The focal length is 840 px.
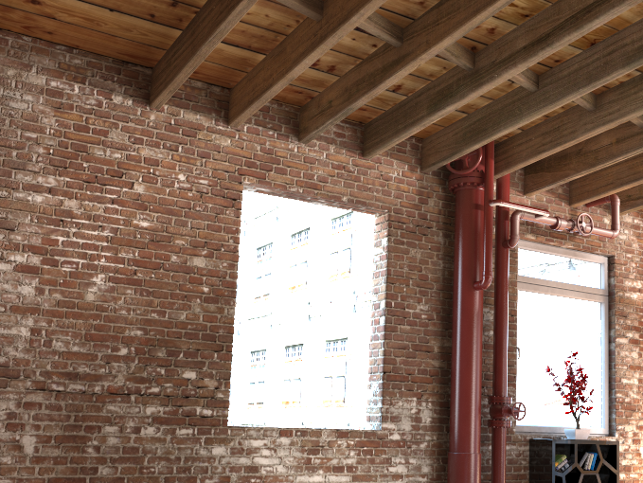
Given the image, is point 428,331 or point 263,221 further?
point 263,221

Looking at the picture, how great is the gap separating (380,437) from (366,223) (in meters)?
22.2

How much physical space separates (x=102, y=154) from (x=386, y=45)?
6.75 ft

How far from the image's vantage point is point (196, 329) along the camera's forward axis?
6.01 meters

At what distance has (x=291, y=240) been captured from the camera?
1330 inches

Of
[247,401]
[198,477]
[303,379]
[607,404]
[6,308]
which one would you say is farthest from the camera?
[247,401]

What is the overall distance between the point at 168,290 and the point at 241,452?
1.27 m

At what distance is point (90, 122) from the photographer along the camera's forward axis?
5.92 m

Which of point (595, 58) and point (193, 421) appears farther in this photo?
point (193, 421)

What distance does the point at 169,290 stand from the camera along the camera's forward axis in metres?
5.96

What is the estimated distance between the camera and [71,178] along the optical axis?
5791 millimetres

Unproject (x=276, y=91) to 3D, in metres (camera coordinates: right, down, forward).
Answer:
(-0.30, -1.01, 5.80)

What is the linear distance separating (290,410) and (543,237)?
25.0m

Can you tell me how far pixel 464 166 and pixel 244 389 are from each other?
29900mm

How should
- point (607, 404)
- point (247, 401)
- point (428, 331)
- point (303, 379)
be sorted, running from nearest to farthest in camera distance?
point (428, 331)
point (607, 404)
point (303, 379)
point (247, 401)

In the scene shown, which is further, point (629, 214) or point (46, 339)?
point (629, 214)

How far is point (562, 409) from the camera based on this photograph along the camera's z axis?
764 cm

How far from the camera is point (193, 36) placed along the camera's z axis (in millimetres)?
5418

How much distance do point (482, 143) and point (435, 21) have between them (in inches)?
63.7

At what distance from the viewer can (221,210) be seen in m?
6.25

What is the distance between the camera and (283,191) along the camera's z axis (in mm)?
6612

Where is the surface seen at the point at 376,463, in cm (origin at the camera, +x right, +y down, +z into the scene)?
(44, 175, 650)

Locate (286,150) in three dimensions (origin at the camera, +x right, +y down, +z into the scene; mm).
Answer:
(-267, -703, 6598)
